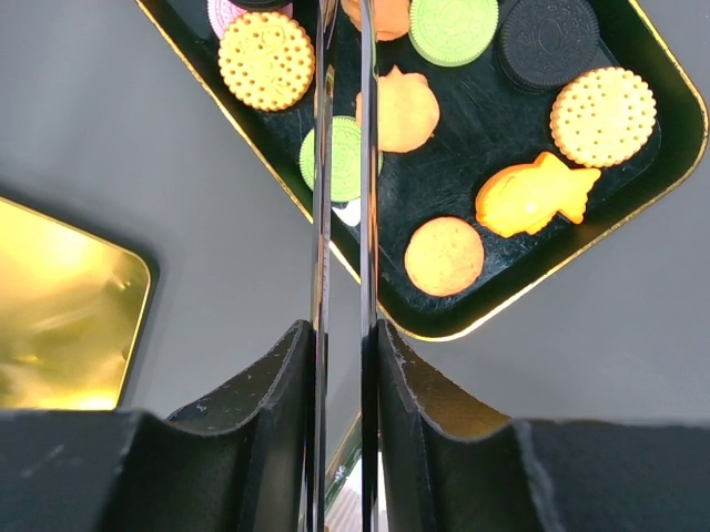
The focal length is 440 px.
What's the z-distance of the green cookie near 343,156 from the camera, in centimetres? Its depth is about 23.0 cm.
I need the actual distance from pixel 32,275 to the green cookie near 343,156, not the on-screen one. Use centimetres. My estimate is 21.3 cm.
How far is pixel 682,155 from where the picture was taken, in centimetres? Maybe 21.0 cm.
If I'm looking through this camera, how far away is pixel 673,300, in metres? Roughly 0.238 m.
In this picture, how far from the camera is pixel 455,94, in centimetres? Depth: 22.8 cm.
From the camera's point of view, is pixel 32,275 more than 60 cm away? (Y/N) N
